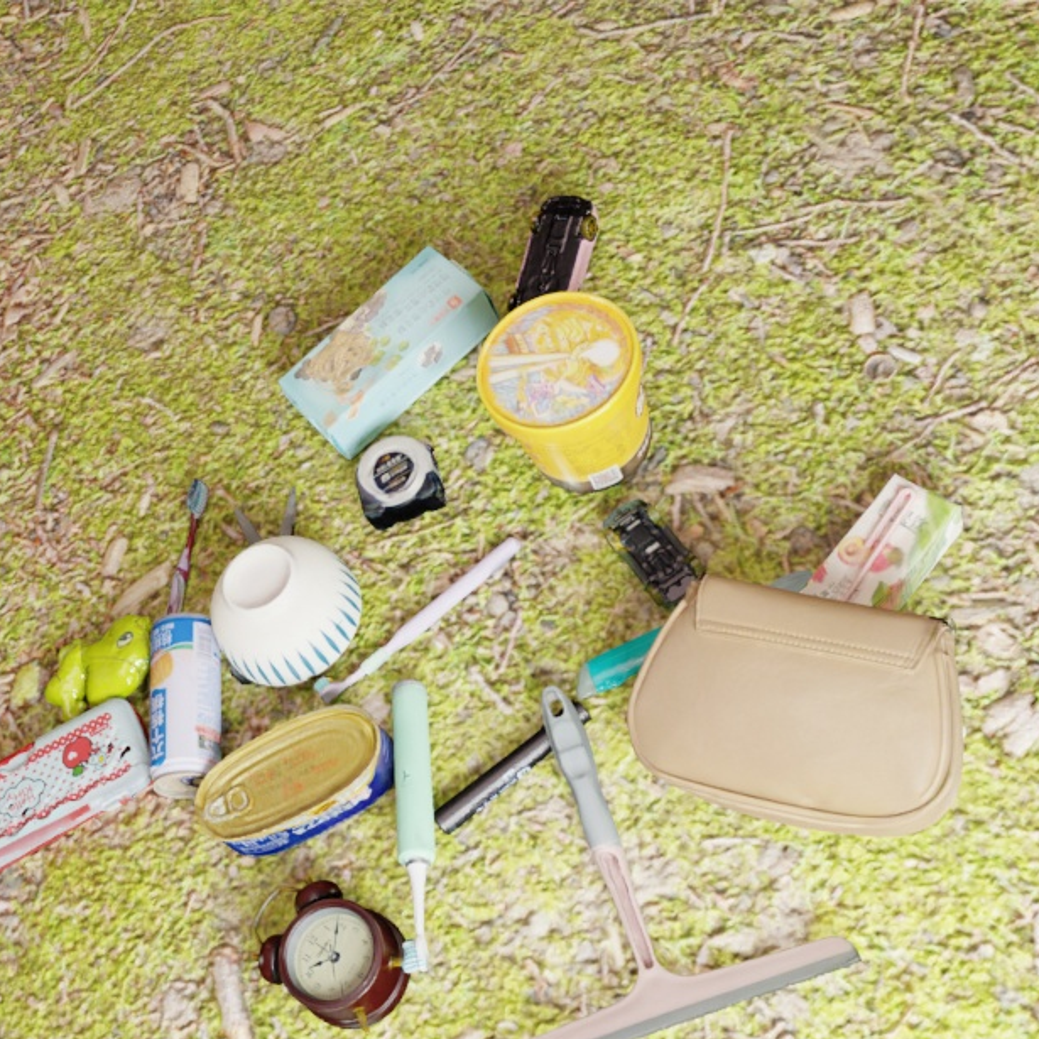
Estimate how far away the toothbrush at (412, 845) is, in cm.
107.0
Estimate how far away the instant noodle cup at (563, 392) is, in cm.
113.9
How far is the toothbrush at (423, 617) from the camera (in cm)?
116.4
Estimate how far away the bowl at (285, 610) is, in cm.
116.8
